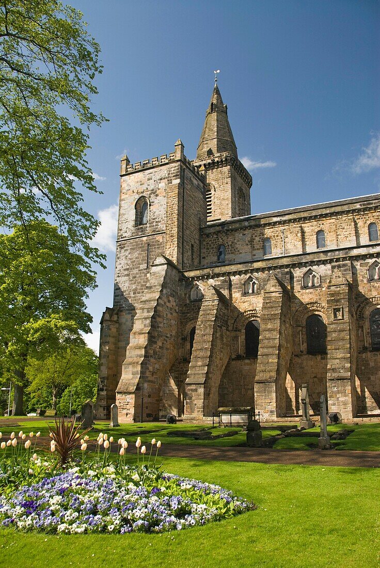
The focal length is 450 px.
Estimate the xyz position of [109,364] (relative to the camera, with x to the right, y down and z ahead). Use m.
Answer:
(-5.49, 5.49, 30.41)

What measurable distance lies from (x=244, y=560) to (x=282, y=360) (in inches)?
742

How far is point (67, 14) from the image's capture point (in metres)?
16.5

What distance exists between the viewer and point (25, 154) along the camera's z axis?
15.3 m

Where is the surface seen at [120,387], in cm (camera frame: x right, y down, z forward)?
(-392, 580, 2509)

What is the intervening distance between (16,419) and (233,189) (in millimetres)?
26462

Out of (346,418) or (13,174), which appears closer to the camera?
(13,174)

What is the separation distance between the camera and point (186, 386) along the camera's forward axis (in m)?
23.9

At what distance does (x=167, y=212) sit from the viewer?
109ft

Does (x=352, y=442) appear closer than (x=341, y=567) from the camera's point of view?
No

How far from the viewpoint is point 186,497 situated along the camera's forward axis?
704cm

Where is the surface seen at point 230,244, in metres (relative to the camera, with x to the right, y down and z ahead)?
(3.13, -3.05, 34.59)

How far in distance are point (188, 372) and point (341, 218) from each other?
49.7ft

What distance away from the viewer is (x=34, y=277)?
74.3 ft

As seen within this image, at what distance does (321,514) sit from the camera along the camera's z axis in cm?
660

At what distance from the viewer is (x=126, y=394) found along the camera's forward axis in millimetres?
24641

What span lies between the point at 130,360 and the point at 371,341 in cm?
1326

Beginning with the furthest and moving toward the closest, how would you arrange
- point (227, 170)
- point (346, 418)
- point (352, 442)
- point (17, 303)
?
point (227, 170) > point (17, 303) > point (346, 418) > point (352, 442)

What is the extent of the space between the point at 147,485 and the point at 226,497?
136 cm

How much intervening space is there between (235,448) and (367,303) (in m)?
14.1

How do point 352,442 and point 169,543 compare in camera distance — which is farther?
point 352,442

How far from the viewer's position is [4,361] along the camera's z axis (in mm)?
26609

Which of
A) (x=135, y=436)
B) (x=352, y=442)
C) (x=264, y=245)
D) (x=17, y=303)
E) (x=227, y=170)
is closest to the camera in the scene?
(x=352, y=442)
